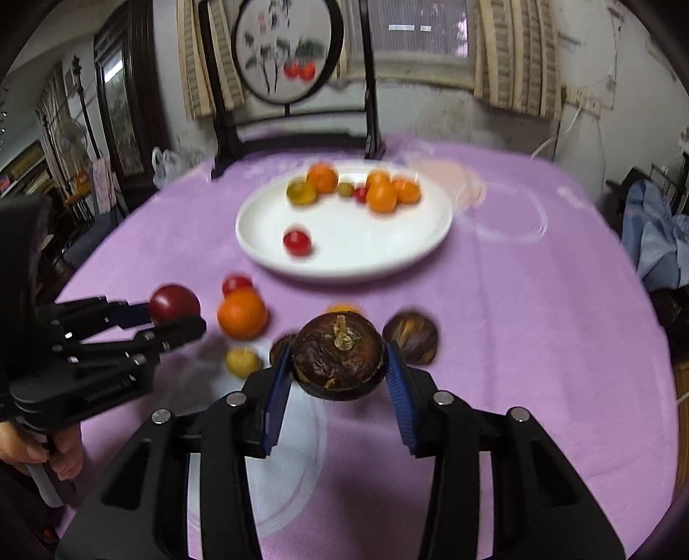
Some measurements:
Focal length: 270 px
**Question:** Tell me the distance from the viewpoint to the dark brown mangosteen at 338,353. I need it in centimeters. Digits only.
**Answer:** 10.6

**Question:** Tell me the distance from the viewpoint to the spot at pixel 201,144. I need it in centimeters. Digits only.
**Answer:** 123.6

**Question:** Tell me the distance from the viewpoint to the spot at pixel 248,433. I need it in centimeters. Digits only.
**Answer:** 6.4

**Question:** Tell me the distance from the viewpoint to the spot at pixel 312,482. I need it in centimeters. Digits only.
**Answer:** 13.4

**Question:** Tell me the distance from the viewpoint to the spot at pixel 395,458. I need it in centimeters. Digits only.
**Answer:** 14.1

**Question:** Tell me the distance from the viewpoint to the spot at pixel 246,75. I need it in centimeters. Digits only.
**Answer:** 42.3

